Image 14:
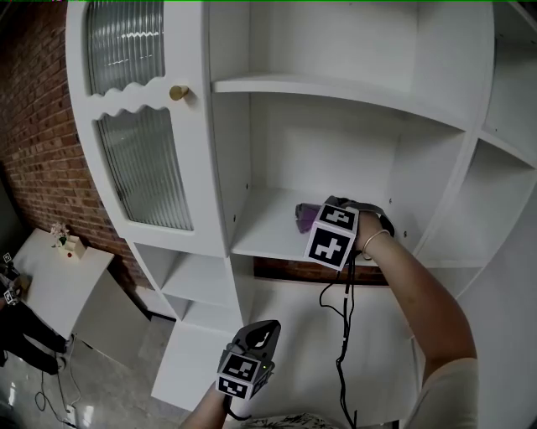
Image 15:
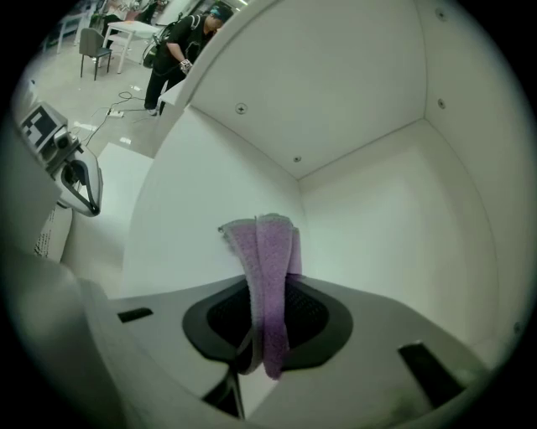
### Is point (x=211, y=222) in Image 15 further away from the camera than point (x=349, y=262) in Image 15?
no

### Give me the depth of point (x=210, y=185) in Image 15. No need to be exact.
Around 12 cm.

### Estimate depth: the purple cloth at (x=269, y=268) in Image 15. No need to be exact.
It's about 9 cm away.

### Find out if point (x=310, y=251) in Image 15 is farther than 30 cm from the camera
no

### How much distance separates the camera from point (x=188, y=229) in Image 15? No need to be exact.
Approximately 9 cm.

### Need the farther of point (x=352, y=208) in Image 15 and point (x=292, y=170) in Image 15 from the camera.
That's point (x=292, y=170) in Image 15.

